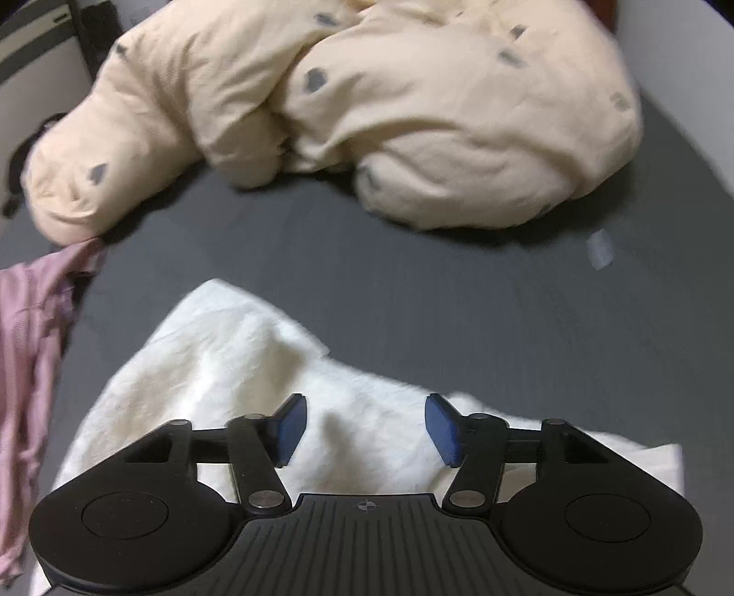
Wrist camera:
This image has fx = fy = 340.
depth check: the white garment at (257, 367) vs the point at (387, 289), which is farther point at (387, 289)
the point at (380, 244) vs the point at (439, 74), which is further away point at (380, 244)
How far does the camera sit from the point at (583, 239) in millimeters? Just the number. 276
